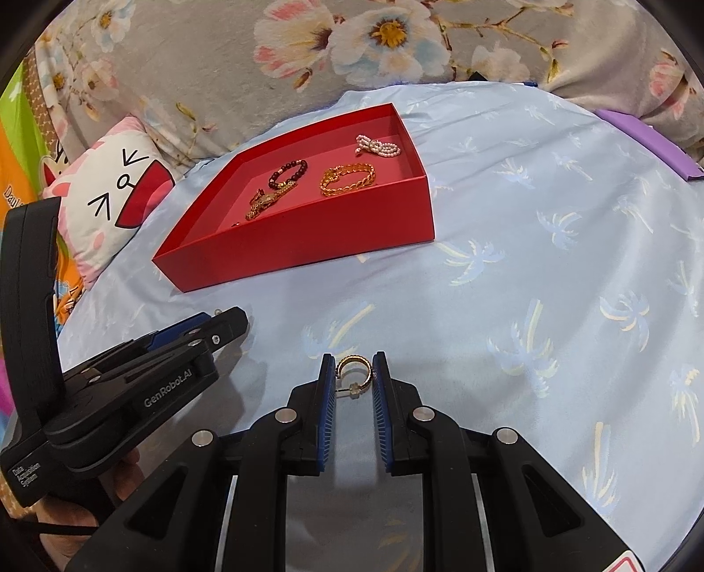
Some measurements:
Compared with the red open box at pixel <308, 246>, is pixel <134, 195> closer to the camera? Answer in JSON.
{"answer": false}

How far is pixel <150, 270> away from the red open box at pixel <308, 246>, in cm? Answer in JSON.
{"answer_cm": 28.9}

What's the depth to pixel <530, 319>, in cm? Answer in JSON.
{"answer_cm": 12.3}

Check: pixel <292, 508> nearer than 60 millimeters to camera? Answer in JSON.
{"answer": false}

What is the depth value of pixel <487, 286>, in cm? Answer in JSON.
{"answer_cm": 14.6}

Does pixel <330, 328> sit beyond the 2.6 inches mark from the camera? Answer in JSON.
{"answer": true}

